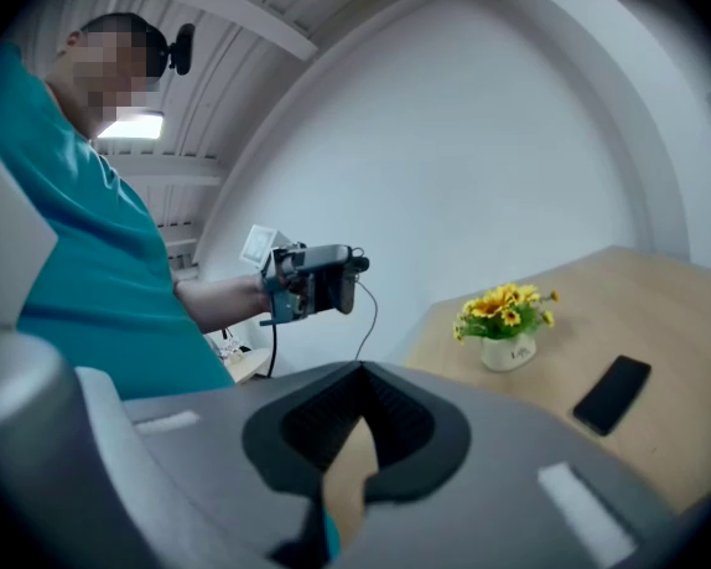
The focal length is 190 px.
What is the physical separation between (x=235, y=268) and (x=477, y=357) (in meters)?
2.666

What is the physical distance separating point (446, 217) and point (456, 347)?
62.4cm

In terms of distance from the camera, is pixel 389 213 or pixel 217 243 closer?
pixel 389 213

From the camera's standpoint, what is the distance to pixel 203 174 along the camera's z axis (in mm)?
1625

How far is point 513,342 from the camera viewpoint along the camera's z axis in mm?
301

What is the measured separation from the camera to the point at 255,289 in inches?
11.15

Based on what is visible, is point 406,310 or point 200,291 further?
point 406,310

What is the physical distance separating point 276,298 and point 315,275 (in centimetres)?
6.7

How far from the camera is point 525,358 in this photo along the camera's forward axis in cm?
29.6

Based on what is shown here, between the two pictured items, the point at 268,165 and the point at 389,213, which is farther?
the point at 268,165

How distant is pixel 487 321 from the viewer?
1.137ft

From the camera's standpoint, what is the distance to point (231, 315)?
293 millimetres

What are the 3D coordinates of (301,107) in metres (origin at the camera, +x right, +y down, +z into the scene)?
(-0.430, -1.378, 1.086)

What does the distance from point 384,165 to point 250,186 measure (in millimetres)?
1487

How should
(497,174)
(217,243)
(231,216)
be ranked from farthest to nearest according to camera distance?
1. (217,243)
2. (231,216)
3. (497,174)

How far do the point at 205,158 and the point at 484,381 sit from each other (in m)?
3.010

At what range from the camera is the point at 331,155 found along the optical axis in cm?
106.9

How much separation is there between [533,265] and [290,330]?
196.1 centimetres

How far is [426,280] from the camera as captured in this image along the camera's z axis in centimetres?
96.7

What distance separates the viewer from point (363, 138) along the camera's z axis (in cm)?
92.3

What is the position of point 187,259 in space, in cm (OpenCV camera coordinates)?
(-432.7, -59.4, 386.0)

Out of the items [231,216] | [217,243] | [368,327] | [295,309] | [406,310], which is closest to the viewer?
[295,309]

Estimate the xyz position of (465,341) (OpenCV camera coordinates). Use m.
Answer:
(0.328, 0.174, 0.503)
